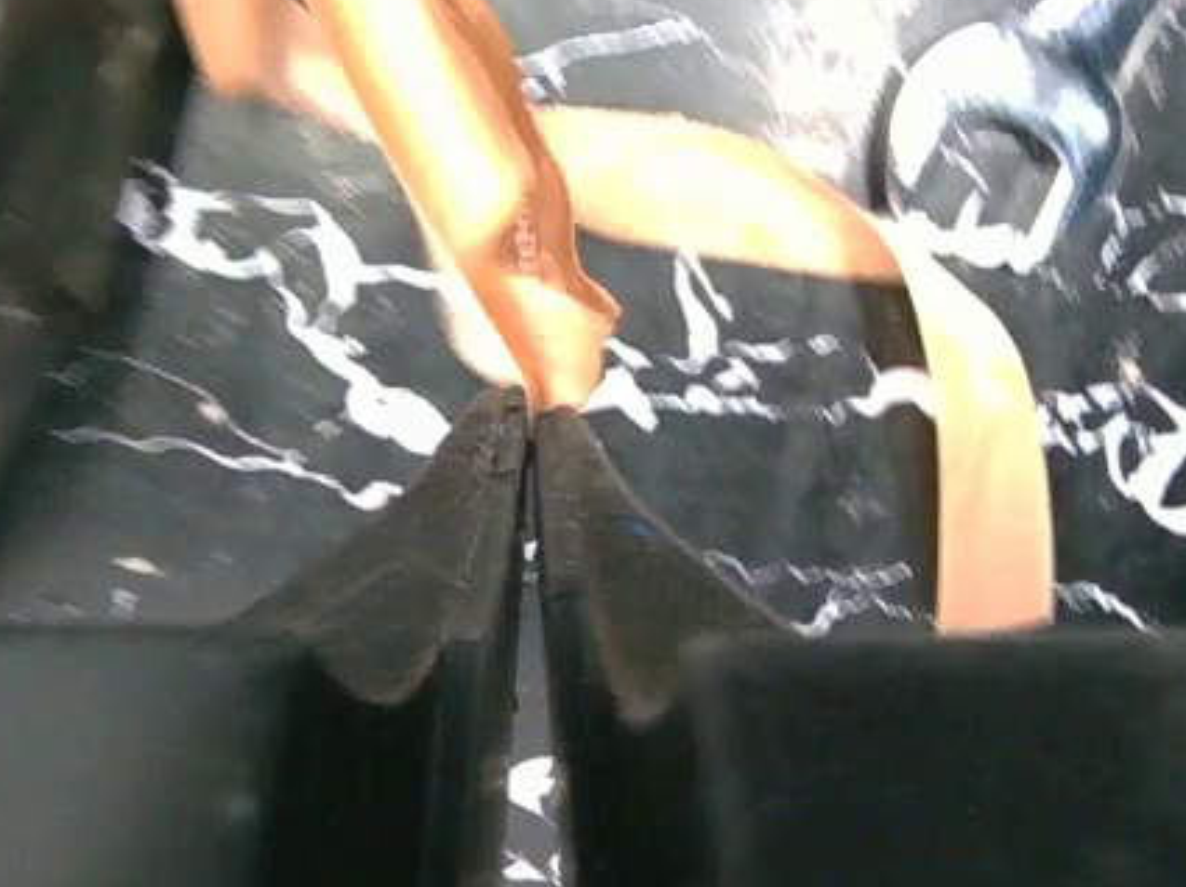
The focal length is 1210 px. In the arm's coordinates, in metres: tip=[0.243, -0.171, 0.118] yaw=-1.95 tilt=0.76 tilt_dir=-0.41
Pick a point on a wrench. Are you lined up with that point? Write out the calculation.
Wrench: pixel (1022, 73)
Where the gripper would land, going straight down: (517, 308)
Error right in the image ≈ 0.101 m
Error up in the image ≈ 0.048 m
Image right, in the arm's axes = (cos(yaw), sin(yaw)) = (cos(-1.95), sin(-1.95)) = (-0.370, -0.929)
Image up, in the arm's axes = (-sin(yaw), cos(yaw)) = (0.929, -0.370)
Move = error right * image right + error up * image up = 0.101 * (-0.370, -0.929) + 0.048 * (0.929, -0.370) = (0.007, -0.112) m
New position = tip + move = (0.243, -0.171) + (0.007, -0.112) = (0.250, -0.283) m
Length of the move = sqrt(0.007^2 + (-0.112)^2) = 0.112 m
Lined up (within 0.02 m)? 0.112 >= 0.02, so no
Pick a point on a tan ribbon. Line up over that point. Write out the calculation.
Tan ribbon: pixel (643, 182)
Where the gripper would land, going straight down: (517, 308)
Error right in the image ≈ 0.025 m
Error up in the image ≈ 0.026 m
Image right, in the arm's axes = (cos(yaw), sin(yaw)) = (cos(-1.95), sin(-1.95)) = (-0.370, -0.929)
Image up, in the arm's axes = (-sin(yaw), cos(yaw)) = (0.929, -0.370)
Move = error right * image right + error up * image up = 0.025 * (-0.370, -0.929) + 0.026 * (0.929, -0.370) = (0.015, -0.033) m
New position = tip + move = (0.243, -0.171) + (0.015, -0.033) = (0.258, -0.204) m
Length of the move = sqrt(0.015^2 + (-0.033)^2) = 0.036 m
Lined up already (within 0.02 m)? 0.036 >= 0.02, so no
